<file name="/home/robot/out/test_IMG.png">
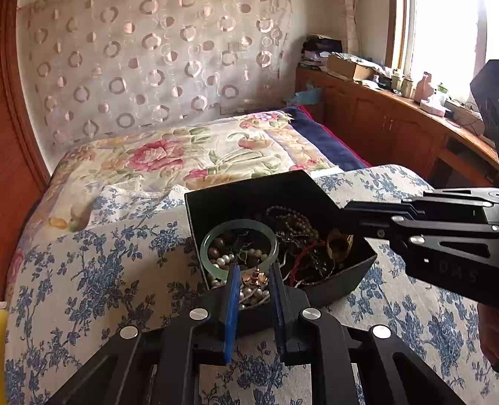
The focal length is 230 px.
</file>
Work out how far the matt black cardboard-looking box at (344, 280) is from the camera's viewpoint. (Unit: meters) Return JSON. {"answer_m": 0.157}
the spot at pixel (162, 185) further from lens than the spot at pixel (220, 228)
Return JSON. {"answer": true}
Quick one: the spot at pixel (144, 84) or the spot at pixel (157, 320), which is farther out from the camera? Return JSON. {"answer": "spot at pixel (144, 84)"}
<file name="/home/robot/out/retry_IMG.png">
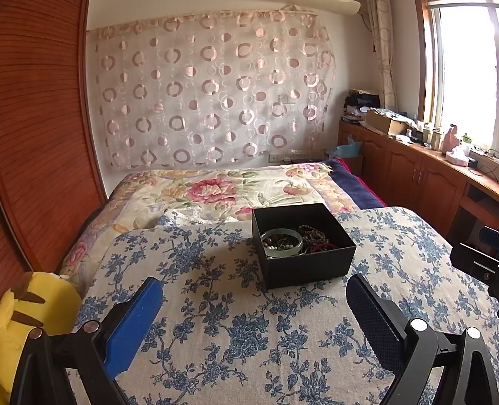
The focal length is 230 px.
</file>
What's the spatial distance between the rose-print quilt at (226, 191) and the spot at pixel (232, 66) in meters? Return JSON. {"answer_m": 1.299}
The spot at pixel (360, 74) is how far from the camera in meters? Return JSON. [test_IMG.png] {"answer_m": 1.355}
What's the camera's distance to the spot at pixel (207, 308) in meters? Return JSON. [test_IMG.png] {"answer_m": 0.083}
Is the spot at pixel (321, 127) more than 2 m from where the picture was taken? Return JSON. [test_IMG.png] {"answer": false}
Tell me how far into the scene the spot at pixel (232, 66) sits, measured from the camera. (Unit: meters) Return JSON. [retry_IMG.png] {"answer_m": 1.797}
